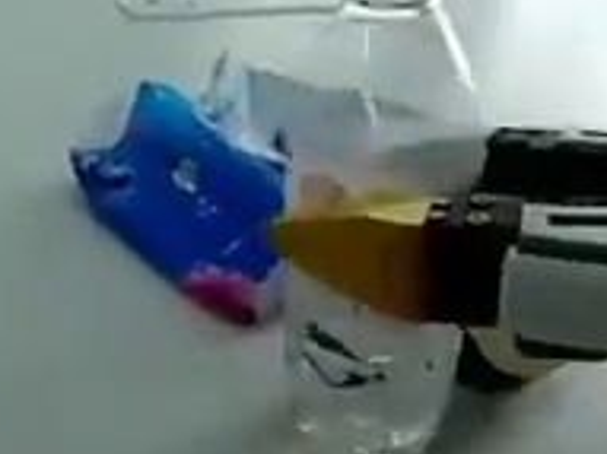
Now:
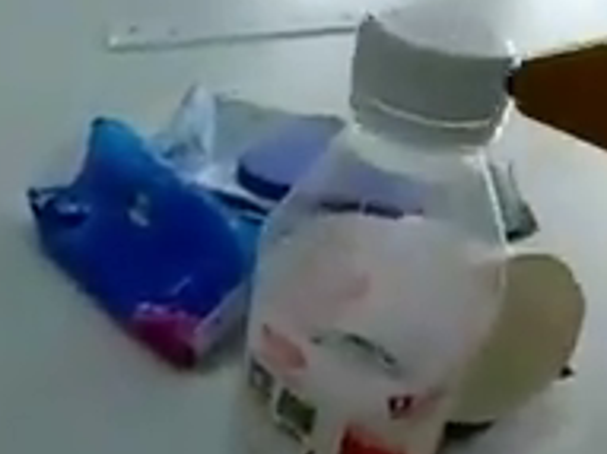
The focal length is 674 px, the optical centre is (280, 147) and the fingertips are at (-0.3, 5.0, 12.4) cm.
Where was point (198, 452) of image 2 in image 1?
[261, 409]
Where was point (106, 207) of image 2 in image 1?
[151, 171]
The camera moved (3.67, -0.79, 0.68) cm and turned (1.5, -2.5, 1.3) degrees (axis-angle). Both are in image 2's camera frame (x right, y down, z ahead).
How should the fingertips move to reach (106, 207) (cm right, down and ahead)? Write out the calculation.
Same point in image 1: (151, 171)
Lens distortion: small
Without the rotation = (151, 171) rotated by (-1.5, 2.5, -1.3) degrees = (182, 191)
Parallax in x = 182 - 106 = 76 px
Pixels from centre = 182 - 280 = -98 px
Depth = (focal length × move right - pixels from centre × move ahead) / parallax = (674 × 3.67 - (-98) × 0.68) / 76 = (2473.58 - (-66.64)) / 76 = 2540.22 / 76 = 33.4 cm
Right of the camera ≈ -8.9 cm
Down from the camera ≈ 3.1 cm
Offset = (right, down, depth) - fingertips = (-8.9, 3.1, 33.4) - (-0.3, 5.0, 12.4) = (-8.6, -1.9, 21.0) cm
If I closed now, would that point be between the fingertips? no
